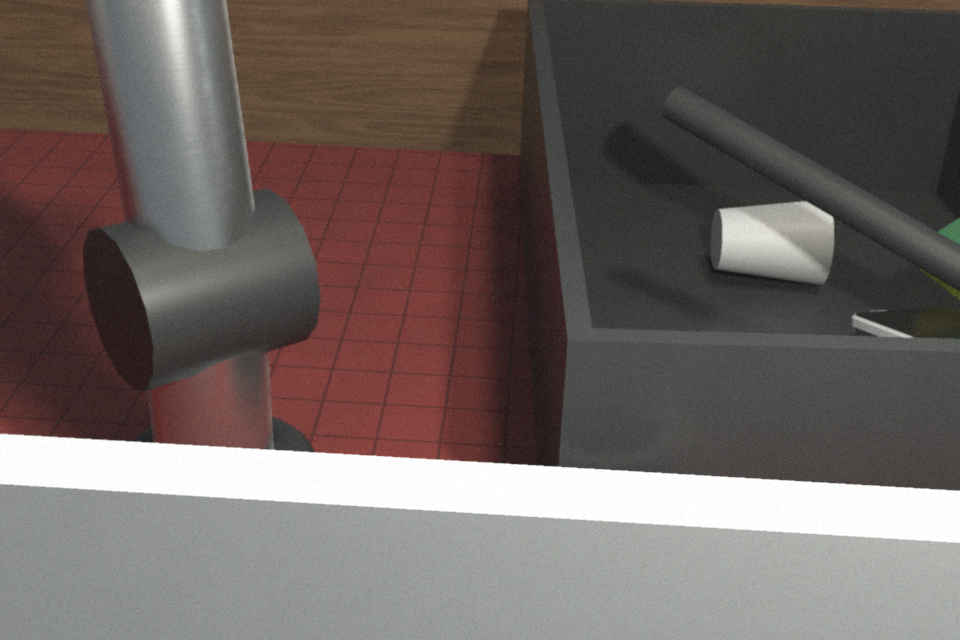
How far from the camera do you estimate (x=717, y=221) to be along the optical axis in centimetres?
101.4

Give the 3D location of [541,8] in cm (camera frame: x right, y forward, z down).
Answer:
(5.2, 109.2, -26.3)

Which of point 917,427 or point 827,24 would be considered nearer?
point 917,427

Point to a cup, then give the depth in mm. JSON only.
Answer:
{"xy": [774, 241], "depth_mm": 988}

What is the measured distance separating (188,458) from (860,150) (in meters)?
0.977

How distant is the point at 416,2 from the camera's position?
51.03 inches

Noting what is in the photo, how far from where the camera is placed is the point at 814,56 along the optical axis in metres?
1.138

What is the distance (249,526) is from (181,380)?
0.381 metres

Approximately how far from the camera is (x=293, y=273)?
26.29 inches

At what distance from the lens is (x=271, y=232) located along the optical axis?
26.22 inches

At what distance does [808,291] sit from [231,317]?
20.84 inches

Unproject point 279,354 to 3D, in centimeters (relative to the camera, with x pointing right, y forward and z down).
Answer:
(-14.1, 91.2, 2.4)

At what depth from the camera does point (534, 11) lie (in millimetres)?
1083

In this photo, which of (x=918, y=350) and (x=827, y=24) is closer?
(x=918, y=350)

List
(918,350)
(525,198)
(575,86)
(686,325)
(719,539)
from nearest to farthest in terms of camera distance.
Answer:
(719,539) → (918,350) → (686,325) → (525,198) → (575,86)

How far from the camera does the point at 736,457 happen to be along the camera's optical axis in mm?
632

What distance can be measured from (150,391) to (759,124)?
674mm

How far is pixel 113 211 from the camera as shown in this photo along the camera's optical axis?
1112 mm
